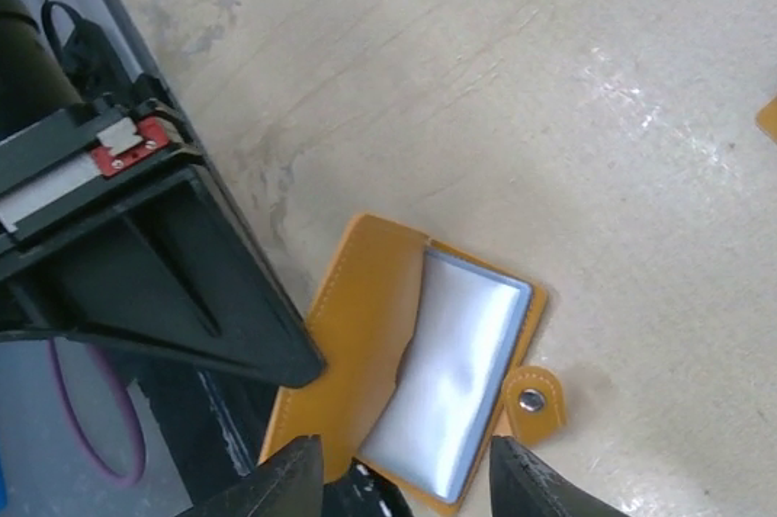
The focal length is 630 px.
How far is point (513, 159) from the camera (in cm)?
25.0
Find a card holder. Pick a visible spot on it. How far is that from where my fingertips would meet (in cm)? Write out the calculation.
Where the fingertips would meet: at (403, 454), depth ≈ 14.8 cm
Card holder: at (423, 320), depth ≈ 26.8 cm
Forward = object depth − fingertip depth = 26.8 − 14.8 = 12.0 cm
Right of the fingertips ≈ 0.7 cm
Down from the fingertips ≈ -3.6 cm
Total distance = √(forward² + right² + down²) = √(12.0² + 0.7² + (-3.6)²) = 12.5 cm
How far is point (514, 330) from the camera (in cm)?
24.3
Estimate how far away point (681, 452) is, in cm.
21.6
